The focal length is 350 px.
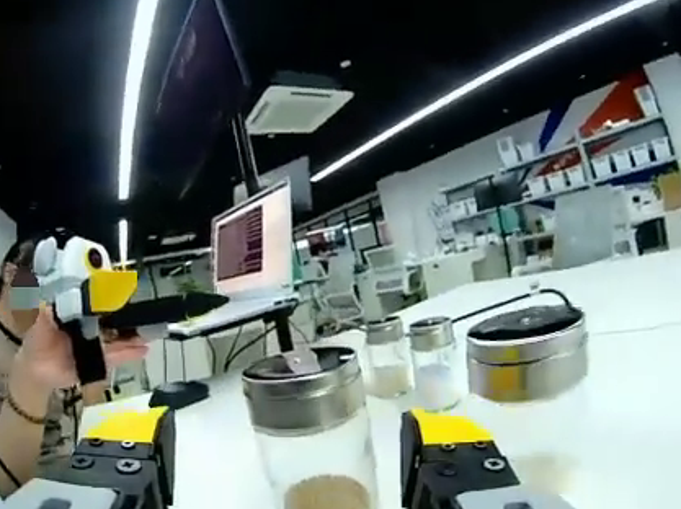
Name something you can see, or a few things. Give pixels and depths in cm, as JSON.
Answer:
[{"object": "laptop screen", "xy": [240, 242], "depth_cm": 82.9}]

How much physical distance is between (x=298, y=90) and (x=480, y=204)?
2403mm

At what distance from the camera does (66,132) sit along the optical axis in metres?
2.366

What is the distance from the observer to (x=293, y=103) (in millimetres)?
3088

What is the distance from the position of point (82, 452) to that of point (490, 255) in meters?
4.332

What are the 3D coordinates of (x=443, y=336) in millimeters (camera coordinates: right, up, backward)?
(101, -78, -317)

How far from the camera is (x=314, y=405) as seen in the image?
0.414 feet

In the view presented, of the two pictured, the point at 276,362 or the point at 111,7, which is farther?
the point at 111,7

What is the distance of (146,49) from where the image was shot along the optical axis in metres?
1.688

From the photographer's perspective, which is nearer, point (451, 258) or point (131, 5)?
point (131, 5)

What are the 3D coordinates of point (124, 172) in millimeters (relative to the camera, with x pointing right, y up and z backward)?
(-2539, 1013, -3463)

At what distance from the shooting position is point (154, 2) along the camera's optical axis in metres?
1.329

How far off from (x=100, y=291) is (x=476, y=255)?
3.933 meters

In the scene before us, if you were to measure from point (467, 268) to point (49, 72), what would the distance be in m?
4.220

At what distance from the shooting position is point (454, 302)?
91.3cm

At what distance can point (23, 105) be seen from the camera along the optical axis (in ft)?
5.619

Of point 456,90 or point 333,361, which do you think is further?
point 456,90

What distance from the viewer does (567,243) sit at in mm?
1606
